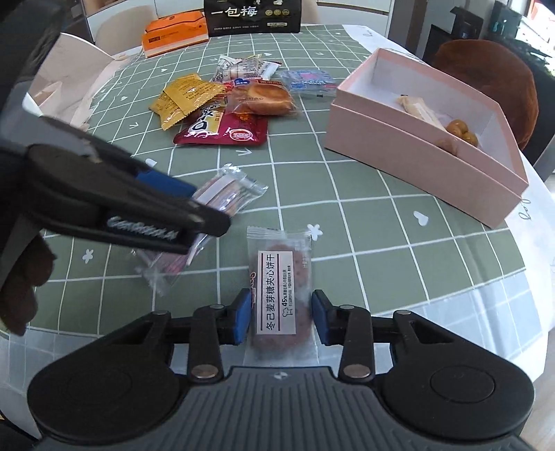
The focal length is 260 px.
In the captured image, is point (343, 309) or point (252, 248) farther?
point (252, 248)

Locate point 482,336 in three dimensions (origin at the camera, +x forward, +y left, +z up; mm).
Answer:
(147, -161, -82)

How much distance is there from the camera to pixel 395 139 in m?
0.196

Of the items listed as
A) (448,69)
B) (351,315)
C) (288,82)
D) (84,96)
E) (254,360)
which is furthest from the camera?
(448,69)

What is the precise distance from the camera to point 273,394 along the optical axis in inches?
1.94

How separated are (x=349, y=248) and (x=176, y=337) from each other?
14.2cm

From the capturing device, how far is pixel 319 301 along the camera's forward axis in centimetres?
11.8

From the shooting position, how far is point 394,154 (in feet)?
0.681

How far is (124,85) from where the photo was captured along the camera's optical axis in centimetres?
36.6

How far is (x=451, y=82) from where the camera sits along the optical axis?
0.839 ft

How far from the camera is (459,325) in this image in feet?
0.505

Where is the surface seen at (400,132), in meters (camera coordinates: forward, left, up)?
(0.188, -0.100, 0.085)

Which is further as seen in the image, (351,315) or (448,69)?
(448,69)

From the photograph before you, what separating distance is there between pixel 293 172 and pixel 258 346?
5.97 inches

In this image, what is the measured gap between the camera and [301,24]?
546 mm

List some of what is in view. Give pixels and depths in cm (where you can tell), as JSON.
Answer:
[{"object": "orange pack", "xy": [173, 31], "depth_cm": 41.2}, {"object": "clear wrapper", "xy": [281, 295]}]

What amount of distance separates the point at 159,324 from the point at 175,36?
623 mm

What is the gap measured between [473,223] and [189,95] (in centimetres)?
33.6
